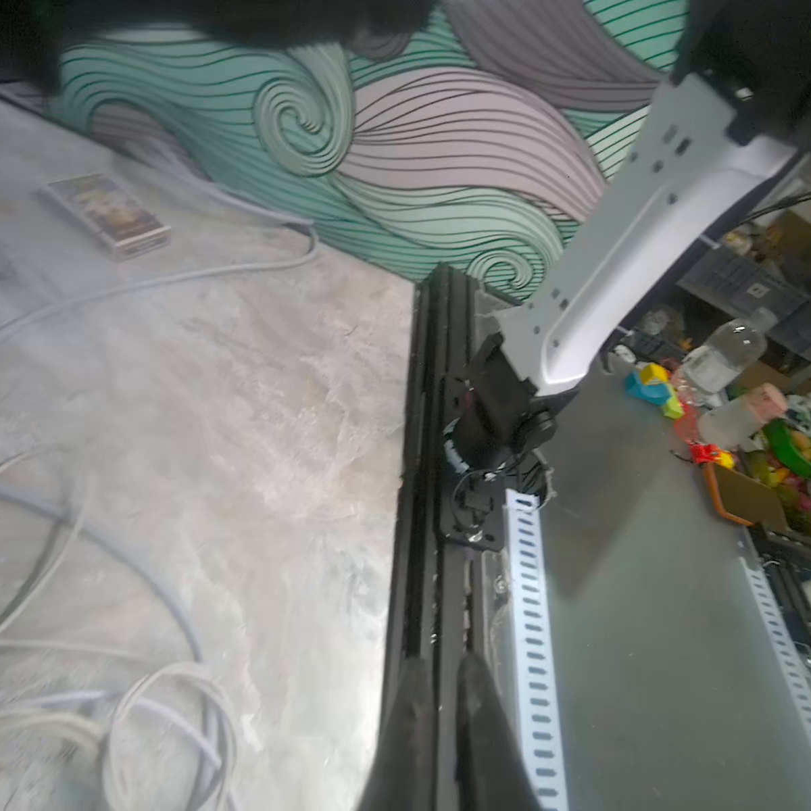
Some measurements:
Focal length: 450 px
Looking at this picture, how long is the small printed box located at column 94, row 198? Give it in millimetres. 96 millimetres.
